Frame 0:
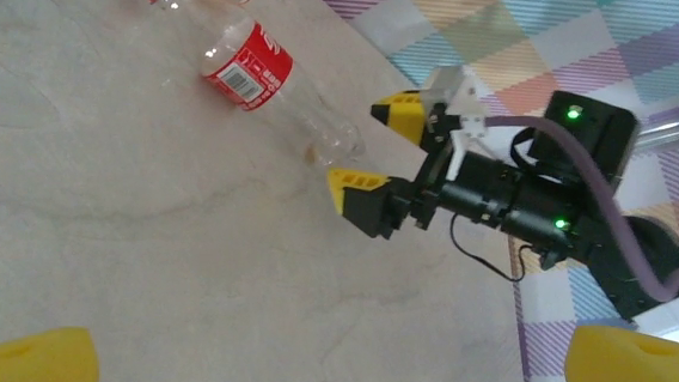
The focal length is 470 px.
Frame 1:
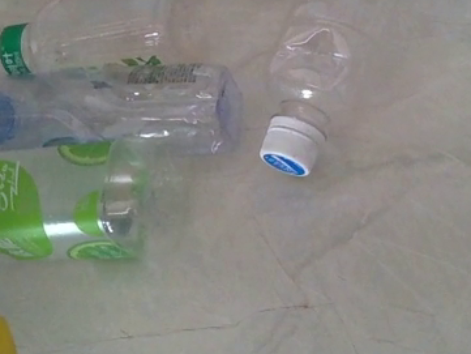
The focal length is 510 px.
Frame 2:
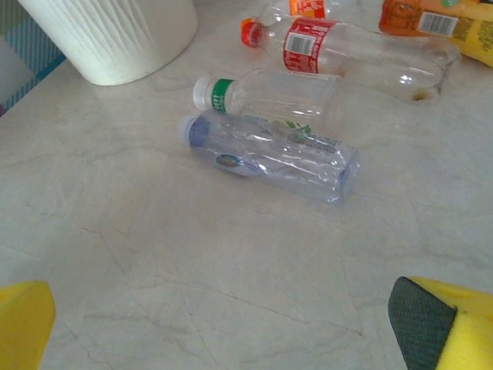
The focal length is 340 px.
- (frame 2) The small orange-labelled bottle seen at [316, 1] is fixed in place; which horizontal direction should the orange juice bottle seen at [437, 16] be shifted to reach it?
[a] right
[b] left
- [b]
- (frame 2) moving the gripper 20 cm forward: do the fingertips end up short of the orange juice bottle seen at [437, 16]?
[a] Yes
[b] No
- [a]
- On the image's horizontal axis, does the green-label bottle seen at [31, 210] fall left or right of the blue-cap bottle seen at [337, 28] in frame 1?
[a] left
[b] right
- [a]
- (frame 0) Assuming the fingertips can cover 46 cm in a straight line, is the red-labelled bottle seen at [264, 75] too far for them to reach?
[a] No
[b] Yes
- [a]
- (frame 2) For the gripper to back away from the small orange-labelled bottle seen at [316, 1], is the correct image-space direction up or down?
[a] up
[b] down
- [b]
